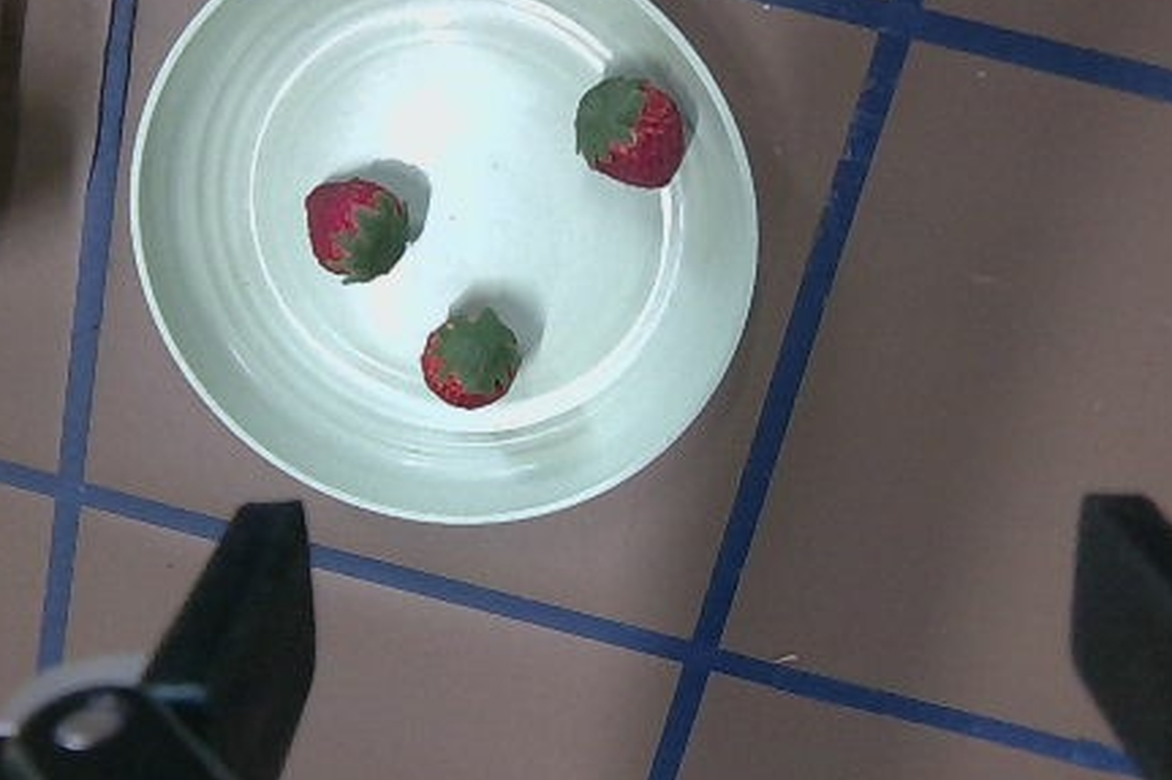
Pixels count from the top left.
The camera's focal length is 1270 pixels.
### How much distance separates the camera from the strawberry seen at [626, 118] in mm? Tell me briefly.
That's 369 mm.

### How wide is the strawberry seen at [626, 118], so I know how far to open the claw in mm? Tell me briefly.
roughly 31 mm

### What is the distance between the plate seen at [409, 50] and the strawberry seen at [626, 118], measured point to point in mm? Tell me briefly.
It's about 76 mm.

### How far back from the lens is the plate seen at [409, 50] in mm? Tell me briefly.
It's roughly 395 mm from the lens.

